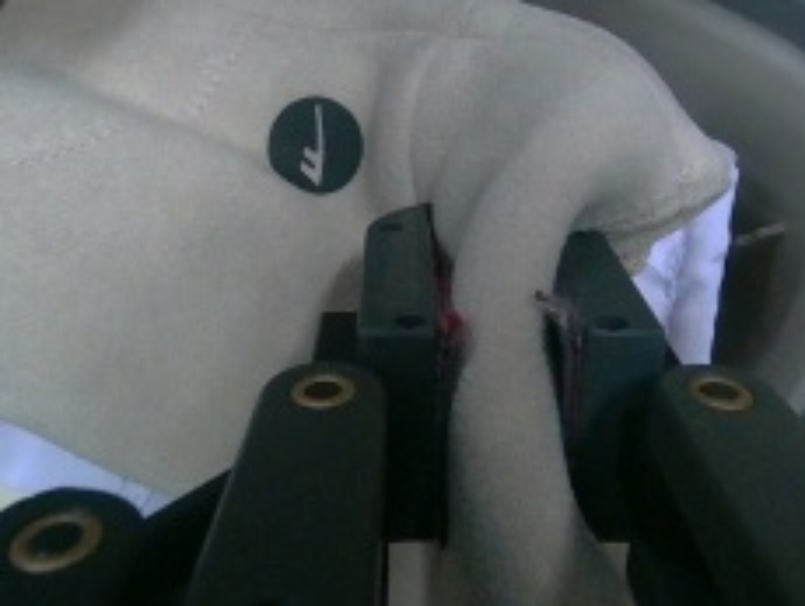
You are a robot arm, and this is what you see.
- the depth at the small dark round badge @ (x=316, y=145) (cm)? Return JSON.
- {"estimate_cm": 11.2}
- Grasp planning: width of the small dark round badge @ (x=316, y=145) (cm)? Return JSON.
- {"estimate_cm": 1.3}
